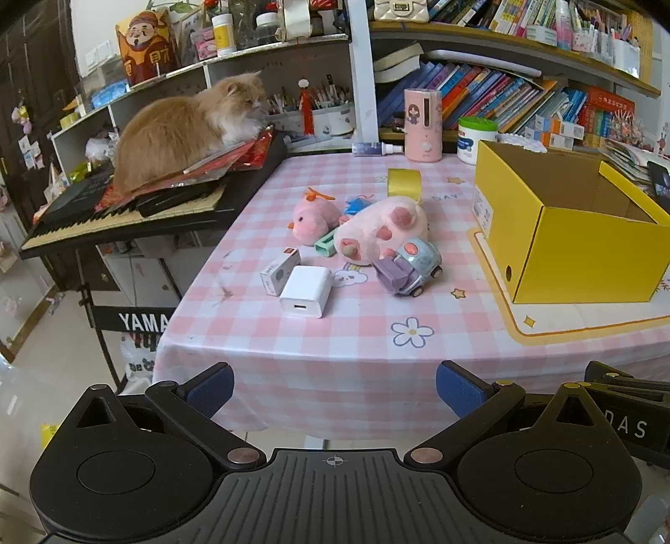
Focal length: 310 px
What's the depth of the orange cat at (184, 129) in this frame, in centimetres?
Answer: 56.6 cm.
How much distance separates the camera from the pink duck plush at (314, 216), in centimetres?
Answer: 39.5 cm.
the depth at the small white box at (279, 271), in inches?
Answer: 13.3 in.
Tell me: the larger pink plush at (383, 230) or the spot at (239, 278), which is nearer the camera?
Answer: The larger pink plush at (383, 230).
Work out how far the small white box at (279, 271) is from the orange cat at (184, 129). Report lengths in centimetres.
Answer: 48.6 cm.
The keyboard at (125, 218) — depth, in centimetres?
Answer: 57.2 cm.
